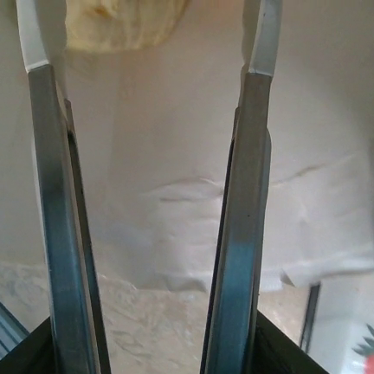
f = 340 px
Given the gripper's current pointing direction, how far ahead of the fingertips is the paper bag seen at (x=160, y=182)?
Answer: about 193 mm
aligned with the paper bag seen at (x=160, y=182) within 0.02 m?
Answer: no
